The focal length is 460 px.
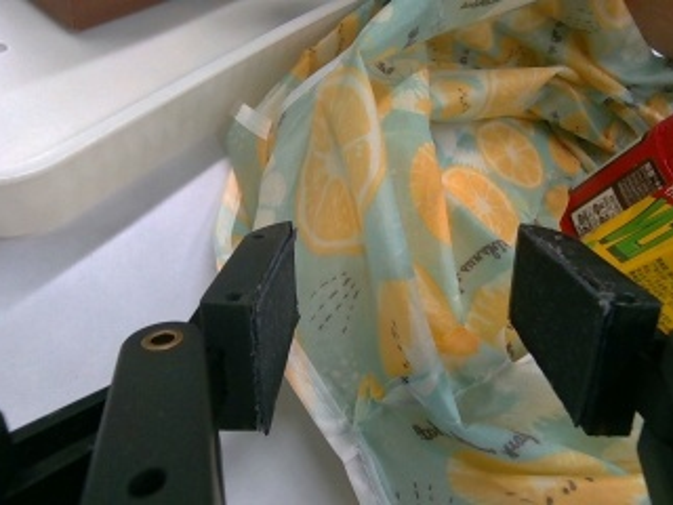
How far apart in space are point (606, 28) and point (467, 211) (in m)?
0.175

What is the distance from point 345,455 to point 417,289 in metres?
0.048

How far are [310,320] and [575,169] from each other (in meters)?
0.226

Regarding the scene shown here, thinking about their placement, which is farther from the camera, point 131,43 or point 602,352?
point 131,43

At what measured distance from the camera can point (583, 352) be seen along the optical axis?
7.3 cm

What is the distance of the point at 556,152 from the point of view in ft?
0.912

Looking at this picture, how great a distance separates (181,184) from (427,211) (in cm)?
9.5

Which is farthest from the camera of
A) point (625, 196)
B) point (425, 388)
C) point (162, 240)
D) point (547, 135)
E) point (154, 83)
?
point (547, 135)

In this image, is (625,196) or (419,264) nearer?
(419,264)

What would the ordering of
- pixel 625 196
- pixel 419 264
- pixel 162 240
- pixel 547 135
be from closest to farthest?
pixel 419 264 → pixel 162 240 → pixel 625 196 → pixel 547 135

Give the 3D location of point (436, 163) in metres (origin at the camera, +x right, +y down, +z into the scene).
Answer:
(0.031, -0.028, 0.141)

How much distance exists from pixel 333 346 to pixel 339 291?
0.048ft

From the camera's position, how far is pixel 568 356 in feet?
0.255

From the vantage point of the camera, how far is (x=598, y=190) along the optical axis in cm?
22.8

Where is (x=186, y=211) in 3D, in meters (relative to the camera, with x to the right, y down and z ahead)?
(-0.055, -0.015, 0.169)

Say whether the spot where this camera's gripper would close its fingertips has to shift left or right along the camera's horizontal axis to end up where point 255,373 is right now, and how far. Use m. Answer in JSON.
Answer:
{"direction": "left", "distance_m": 0.028}

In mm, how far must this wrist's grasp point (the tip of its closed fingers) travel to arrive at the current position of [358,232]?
18

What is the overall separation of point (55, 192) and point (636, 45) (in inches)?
11.30

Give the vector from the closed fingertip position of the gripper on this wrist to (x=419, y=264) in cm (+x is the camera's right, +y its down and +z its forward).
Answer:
(0.7, -0.4, 1.2)

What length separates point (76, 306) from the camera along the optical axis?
0.142m

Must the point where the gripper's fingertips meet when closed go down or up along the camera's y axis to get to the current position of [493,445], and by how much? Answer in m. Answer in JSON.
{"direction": "down", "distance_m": 0.036}

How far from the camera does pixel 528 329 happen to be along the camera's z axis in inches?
3.62

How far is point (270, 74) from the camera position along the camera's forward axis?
18.3 cm

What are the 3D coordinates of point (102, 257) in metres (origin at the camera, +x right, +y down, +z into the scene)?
(-0.076, 0.002, 0.151)

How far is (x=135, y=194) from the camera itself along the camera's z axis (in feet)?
0.541

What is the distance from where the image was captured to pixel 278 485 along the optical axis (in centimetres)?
13.9
